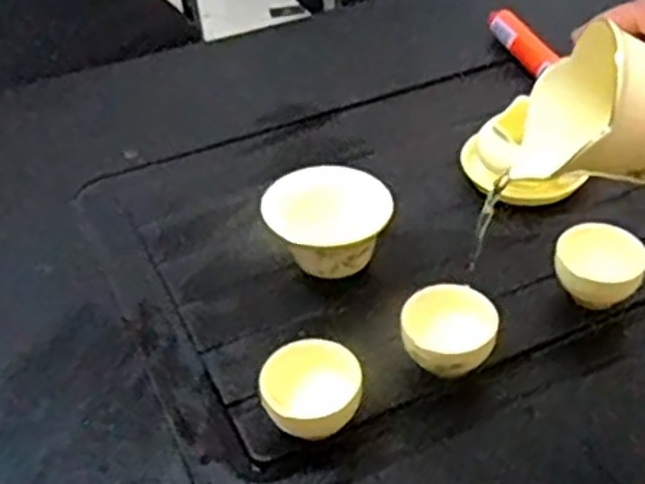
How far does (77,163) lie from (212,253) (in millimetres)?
172

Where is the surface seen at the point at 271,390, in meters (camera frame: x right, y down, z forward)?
(-0.029, 0.086, 0.505)

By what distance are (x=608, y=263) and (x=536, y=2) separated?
0.52 m

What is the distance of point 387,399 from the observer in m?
0.55

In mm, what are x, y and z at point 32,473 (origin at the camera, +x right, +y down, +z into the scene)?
(-168, 134, 513)

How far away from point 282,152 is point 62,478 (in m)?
0.35

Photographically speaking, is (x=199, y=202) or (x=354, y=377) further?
(x=199, y=202)

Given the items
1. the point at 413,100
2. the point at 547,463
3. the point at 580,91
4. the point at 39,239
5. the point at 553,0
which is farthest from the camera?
the point at 553,0

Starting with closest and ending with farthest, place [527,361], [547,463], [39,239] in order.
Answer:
[547,463] < [527,361] < [39,239]

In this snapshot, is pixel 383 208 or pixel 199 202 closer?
pixel 383 208

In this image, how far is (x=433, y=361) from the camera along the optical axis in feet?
1.71

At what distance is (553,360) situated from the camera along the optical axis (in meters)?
0.56

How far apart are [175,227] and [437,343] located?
0.26 m

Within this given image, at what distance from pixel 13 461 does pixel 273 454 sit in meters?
0.15

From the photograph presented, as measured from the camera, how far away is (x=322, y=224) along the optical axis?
23.06 inches

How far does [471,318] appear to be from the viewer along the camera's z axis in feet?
1.76

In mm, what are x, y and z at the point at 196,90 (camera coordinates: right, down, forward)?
(-122, -148, 856)

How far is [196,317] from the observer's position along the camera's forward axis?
2.003ft

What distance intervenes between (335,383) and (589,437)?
15.8 cm

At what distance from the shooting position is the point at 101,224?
68.7 cm

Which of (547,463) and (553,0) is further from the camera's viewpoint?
(553,0)

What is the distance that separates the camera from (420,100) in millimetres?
828

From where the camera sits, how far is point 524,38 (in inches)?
33.20
